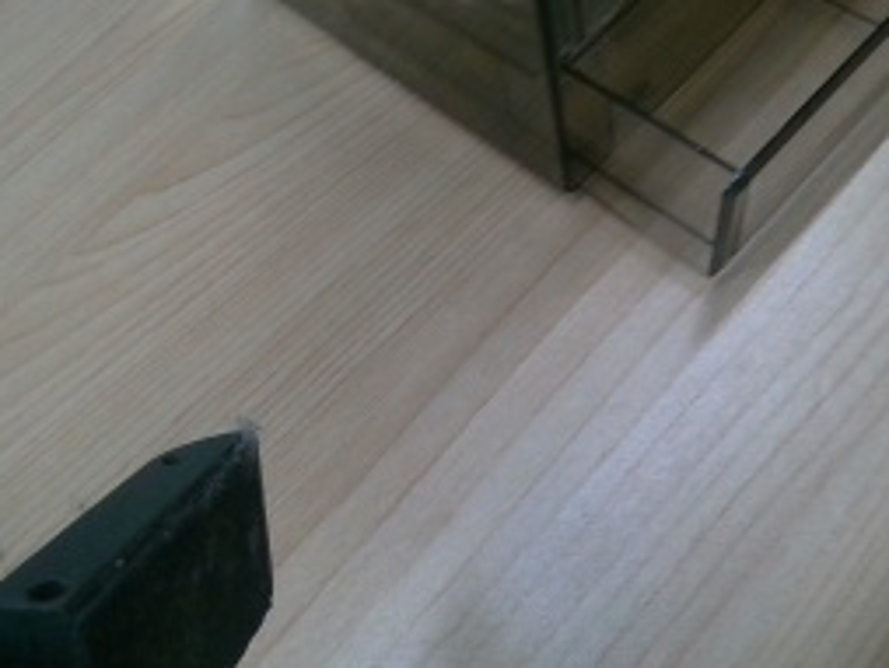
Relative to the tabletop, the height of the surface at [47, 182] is 0 cm.
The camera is 15 cm above the tabletop.
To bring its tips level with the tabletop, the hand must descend 4 cm.
